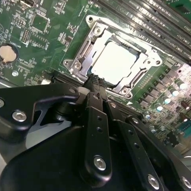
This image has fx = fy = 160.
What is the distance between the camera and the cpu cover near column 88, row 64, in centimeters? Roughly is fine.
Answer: 19 centimeters.
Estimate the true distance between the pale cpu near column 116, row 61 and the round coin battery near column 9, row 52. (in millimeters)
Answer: 124 millimeters.
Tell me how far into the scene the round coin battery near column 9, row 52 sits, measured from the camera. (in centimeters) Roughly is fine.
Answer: 18 centimeters.
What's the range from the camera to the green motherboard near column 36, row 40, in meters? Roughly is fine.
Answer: 0.17 meters.
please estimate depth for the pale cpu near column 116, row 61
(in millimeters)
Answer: 183 millimeters.
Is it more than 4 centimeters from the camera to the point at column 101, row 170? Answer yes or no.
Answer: Yes.
